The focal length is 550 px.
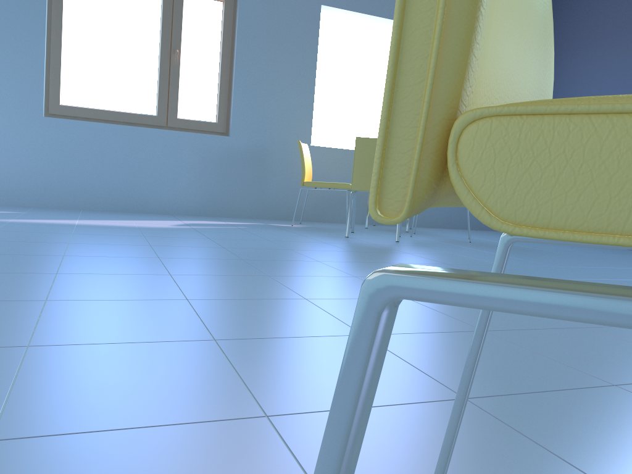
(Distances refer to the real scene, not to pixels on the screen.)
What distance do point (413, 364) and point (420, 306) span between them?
0.59m

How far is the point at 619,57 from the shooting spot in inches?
192

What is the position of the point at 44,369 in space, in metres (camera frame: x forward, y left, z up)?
(0.92, 0.46, -0.22)

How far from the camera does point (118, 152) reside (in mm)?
4480

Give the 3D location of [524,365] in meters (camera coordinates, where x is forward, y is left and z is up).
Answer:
(1.15, -0.44, -0.27)

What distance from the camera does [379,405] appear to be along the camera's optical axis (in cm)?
87

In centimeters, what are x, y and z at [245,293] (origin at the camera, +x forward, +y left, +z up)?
(166, 21, -17)

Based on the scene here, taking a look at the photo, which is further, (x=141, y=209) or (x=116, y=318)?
(x=141, y=209)

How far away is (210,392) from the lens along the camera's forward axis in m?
0.88

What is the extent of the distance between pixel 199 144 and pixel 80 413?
4.13 meters

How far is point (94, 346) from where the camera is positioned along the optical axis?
1056 millimetres

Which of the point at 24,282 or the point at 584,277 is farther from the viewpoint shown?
the point at 584,277

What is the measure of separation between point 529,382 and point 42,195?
165 inches

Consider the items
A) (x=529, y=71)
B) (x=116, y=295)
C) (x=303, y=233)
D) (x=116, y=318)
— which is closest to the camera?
(x=529, y=71)

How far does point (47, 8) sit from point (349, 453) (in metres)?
4.91

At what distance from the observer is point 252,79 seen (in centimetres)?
482

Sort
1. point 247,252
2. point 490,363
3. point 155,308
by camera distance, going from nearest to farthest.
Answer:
1. point 490,363
2. point 155,308
3. point 247,252

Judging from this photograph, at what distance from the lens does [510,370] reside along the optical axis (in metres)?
1.11

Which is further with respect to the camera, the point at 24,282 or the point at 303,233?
the point at 303,233

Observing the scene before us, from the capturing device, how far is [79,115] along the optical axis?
439 cm

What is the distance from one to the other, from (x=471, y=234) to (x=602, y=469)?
4616 mm

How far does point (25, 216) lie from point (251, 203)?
6.30 feet

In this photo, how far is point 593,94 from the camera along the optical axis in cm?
513
